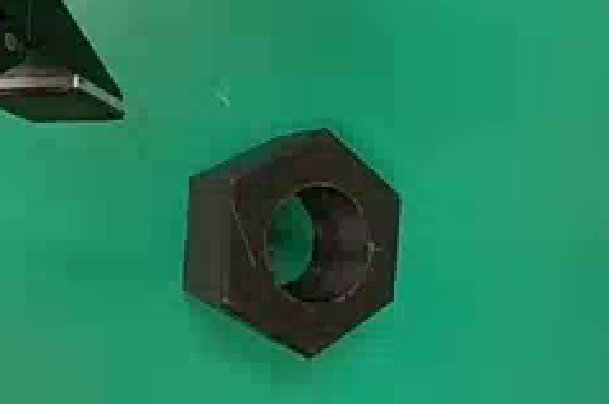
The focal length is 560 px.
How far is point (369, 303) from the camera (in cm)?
25.3
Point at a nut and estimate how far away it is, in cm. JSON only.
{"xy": [305, 164], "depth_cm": 22.7}
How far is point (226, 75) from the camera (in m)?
0.25
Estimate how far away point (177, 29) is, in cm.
24.1
